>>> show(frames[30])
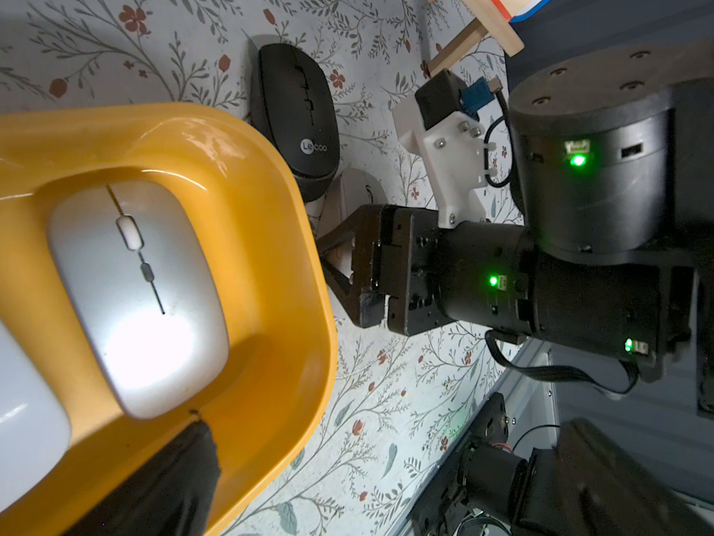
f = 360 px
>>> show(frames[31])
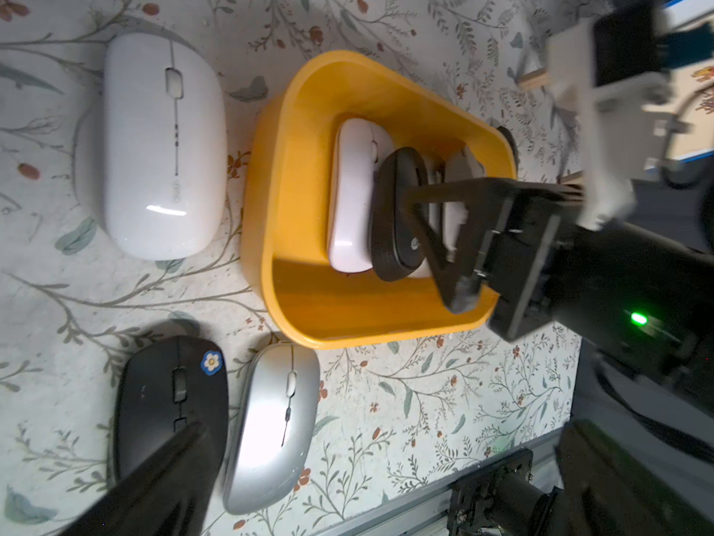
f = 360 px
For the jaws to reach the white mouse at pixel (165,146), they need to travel 4.2 inches left, 1.7 inches up and 4.5 inches forward.
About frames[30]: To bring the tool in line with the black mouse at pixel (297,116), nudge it left.
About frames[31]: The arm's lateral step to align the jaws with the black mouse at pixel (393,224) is 0.3 inches right.
